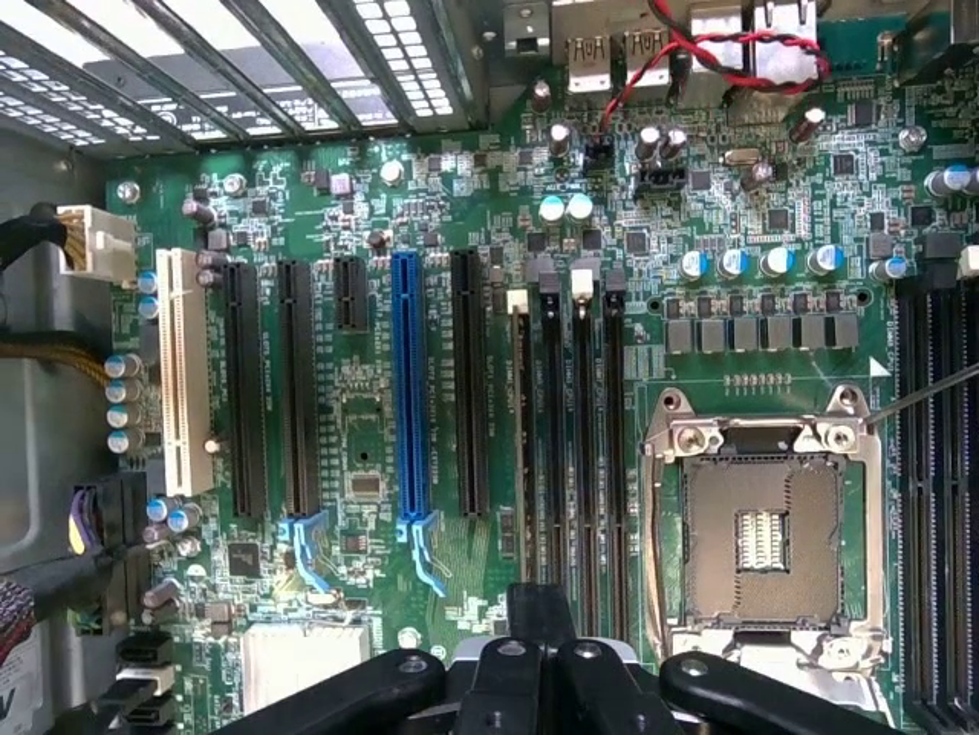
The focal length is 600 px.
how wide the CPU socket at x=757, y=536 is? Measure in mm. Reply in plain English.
49mm or so.
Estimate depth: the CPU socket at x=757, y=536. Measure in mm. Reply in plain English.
It's about 201mm away.
